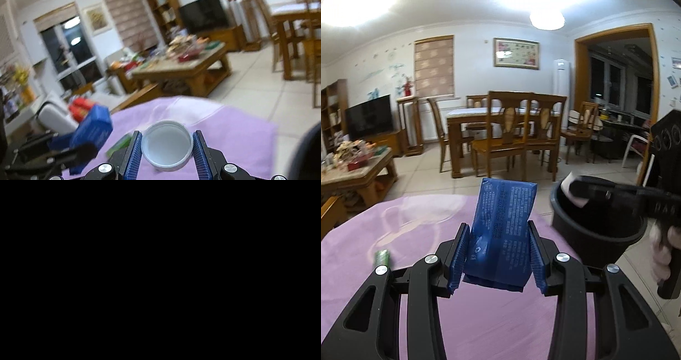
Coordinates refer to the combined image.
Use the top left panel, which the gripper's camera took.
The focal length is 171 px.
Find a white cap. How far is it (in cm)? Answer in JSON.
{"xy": [166, 146], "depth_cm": 12.0}
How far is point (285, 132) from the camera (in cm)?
100.0
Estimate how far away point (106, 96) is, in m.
2.353
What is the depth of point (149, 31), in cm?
417.7
